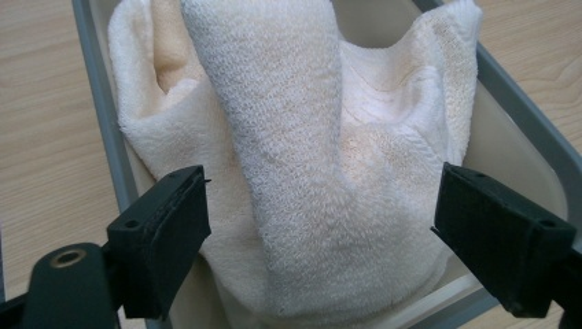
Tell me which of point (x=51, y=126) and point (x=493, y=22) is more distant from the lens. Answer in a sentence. From the camera's viewpoint, the farther of point (x=51, y=126) and point (x=493, y=22) is point (x=493, y=22).
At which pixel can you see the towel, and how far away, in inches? (x=295, y=170), 3.8 in
